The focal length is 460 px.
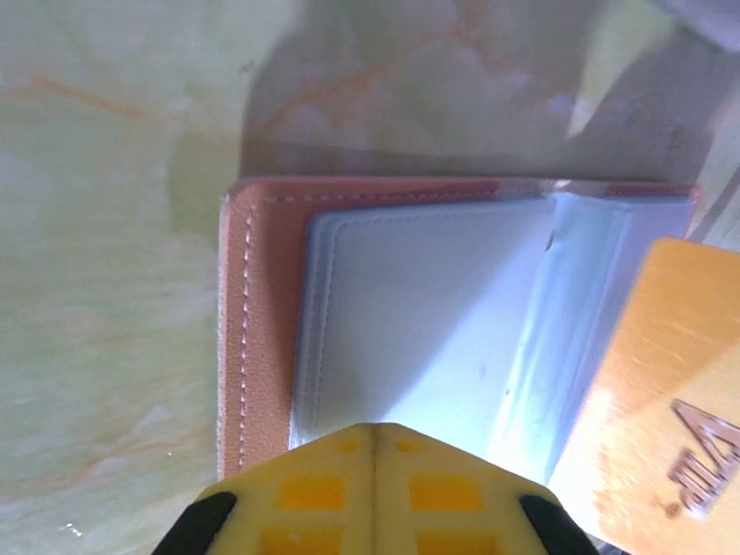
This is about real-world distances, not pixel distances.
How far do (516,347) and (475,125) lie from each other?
0.063 meters

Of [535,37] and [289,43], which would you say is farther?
[535,37]

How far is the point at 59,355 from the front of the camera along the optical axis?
6.5cm

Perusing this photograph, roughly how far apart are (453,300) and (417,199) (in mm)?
26

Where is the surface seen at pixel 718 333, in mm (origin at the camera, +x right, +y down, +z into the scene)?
(77, 12, 99)

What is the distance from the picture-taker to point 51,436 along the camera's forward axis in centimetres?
6.9

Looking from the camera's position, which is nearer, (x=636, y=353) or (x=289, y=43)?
(x=289, y=43)

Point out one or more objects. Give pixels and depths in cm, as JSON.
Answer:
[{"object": "tan card", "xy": [659, 382], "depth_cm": 10.7}]

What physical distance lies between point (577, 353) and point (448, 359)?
4.2 centimetres

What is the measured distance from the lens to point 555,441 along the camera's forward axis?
0.132 meters

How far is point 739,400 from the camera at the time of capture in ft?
0.321

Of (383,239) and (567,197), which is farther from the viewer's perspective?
(567,197)

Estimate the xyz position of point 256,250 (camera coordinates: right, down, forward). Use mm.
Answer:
(-18, -4, 70)

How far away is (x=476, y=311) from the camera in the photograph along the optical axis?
0.106 m

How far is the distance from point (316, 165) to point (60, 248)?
0.128 ft

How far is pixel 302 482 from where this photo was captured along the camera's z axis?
6.9 centimetres

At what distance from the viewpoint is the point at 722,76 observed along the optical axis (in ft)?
0.463

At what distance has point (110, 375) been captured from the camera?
2.79 inches
